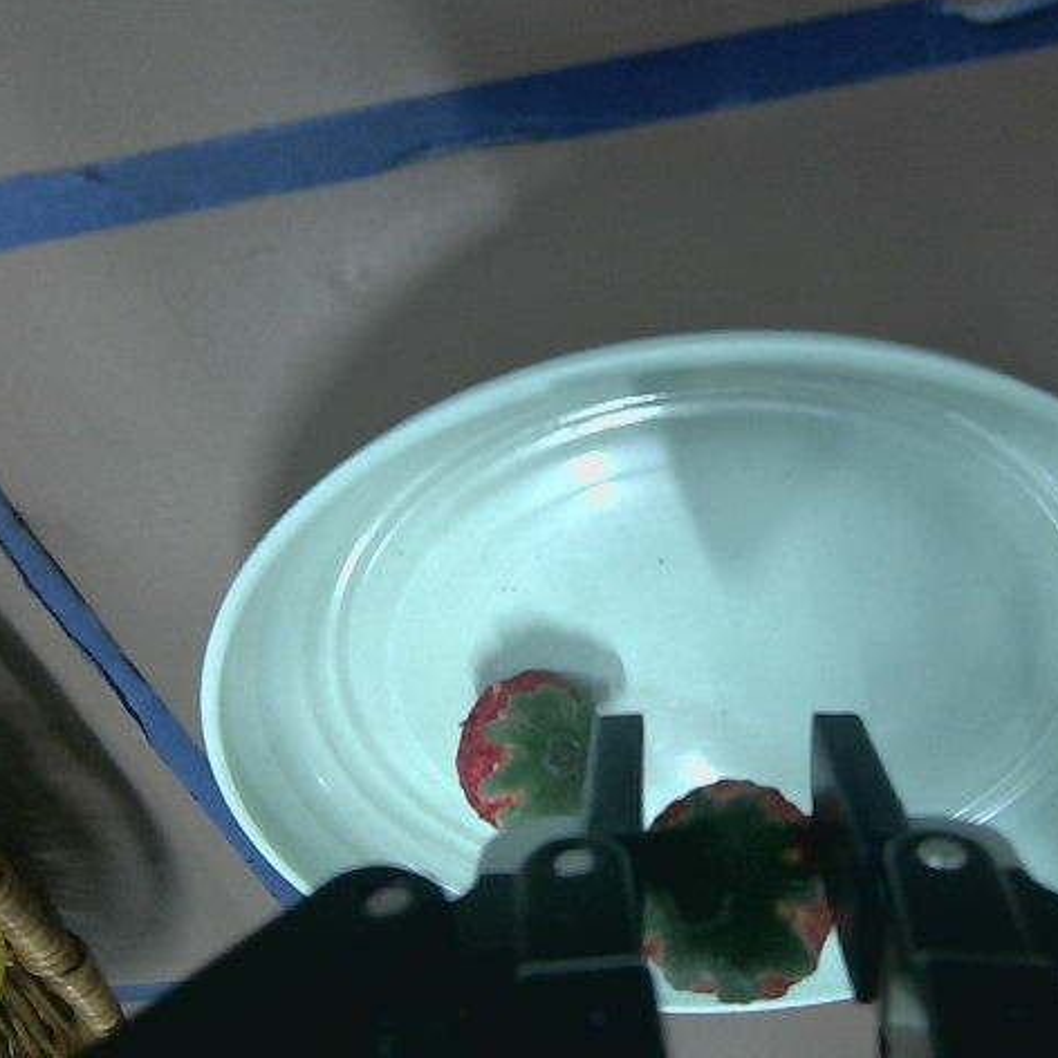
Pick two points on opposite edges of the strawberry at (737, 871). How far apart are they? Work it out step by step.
True size ≈ 2.9 cm
Endpoints: (737, 781), (737, 1000)
Size in the image = 1000 - 781 = 219 px
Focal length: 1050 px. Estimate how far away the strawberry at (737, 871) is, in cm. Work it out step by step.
Depth = focal length * true size / size in the image = 1050 * 2.9 / 219 = 13.9 cm
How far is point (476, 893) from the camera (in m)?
0.108
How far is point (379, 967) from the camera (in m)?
0.098
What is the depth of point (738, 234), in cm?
15.8
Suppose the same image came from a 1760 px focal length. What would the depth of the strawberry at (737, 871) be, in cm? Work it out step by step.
Depth = focal length * true size / size in the image = 1760 * 2.9 / 219 = 23.3 cm
